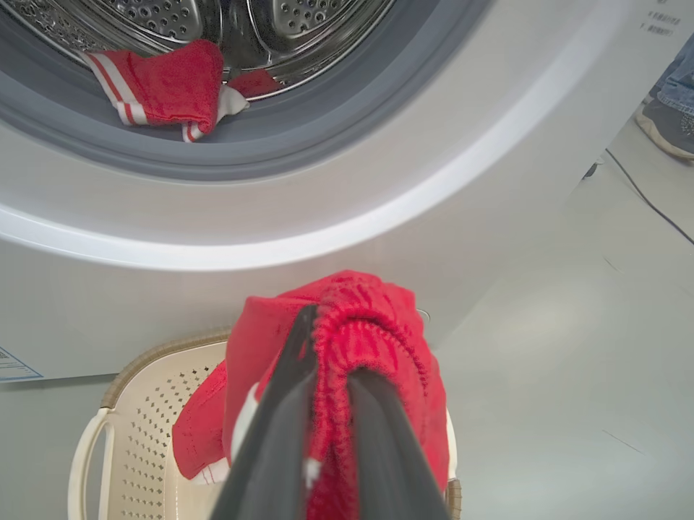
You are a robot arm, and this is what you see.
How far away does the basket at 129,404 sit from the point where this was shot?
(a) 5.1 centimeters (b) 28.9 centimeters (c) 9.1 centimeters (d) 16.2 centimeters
(b) 28.9 centimeters

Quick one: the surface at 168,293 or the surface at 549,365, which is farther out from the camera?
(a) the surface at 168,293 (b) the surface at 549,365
(b) the surface at 549,365

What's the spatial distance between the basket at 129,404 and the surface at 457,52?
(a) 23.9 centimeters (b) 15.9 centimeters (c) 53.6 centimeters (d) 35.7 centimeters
(d) 35.7 centimeters

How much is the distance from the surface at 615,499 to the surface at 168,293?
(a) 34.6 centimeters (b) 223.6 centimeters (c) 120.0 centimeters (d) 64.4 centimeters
(d) 64.4 centimeters

